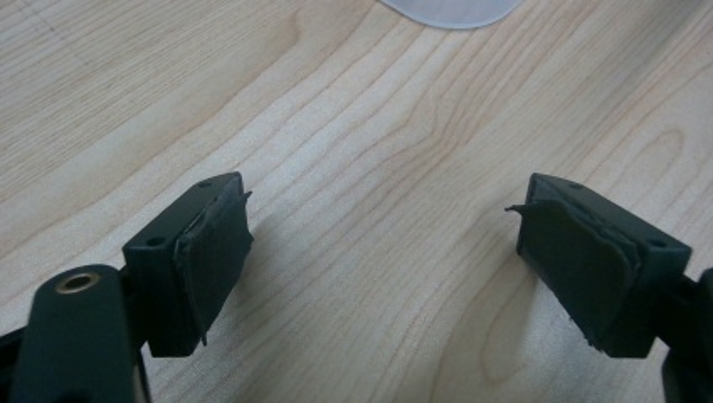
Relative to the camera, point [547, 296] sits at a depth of 9.7 cm.
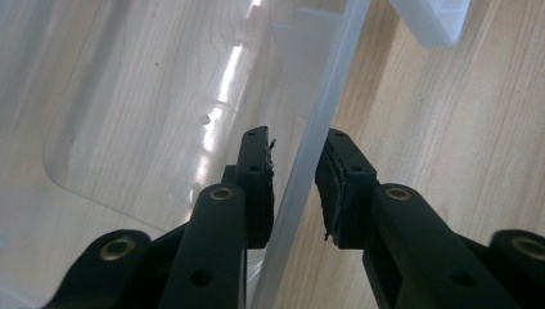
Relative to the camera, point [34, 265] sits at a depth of 18.0 cm.
